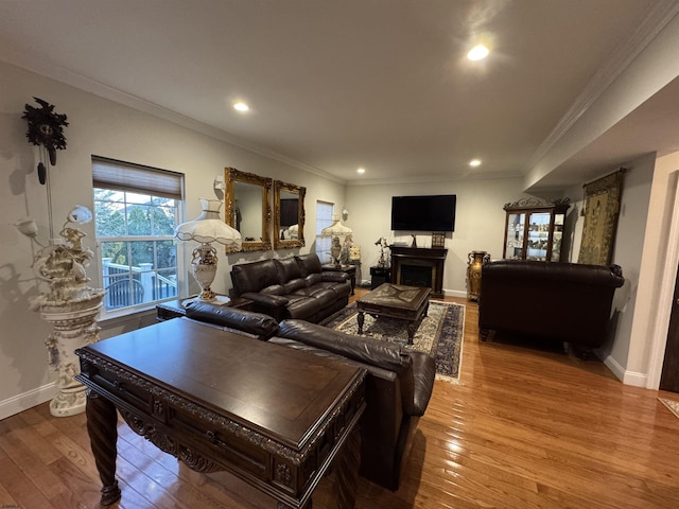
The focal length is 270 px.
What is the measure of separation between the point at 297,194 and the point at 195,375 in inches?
170

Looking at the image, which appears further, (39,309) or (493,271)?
(493,271)

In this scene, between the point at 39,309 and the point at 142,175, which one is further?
the point at 142,175

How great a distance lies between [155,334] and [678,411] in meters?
3.95

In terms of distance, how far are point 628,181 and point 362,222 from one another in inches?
184

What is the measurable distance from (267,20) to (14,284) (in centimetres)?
264

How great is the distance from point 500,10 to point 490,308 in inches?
117

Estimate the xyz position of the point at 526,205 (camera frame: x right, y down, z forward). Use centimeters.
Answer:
(346, -91, 494)

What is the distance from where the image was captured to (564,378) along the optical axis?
2.68m

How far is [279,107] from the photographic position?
2.72 meters

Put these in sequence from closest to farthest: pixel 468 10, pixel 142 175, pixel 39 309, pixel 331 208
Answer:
pixel 468 10
pixel 39 309
pixel 142 175
pixel 331 208

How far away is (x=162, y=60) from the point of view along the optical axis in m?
2.00

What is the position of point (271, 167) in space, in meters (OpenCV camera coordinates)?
(-1.13, -1.45, 4.42)

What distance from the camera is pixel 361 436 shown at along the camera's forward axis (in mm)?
1373

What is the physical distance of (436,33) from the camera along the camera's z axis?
5.32ft

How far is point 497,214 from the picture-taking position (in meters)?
5.55

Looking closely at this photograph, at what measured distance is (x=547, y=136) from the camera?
10.9 ft

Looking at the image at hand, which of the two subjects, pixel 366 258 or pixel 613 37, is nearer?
pixel 613 37

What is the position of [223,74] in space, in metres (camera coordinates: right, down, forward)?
(-0.93, -1.44, 2.14)

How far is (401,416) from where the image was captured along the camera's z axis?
1.42 metres

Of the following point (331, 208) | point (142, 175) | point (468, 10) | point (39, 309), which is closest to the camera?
point (468, 10)

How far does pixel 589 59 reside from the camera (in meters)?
1.83

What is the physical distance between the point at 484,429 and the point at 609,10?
268 centimetres
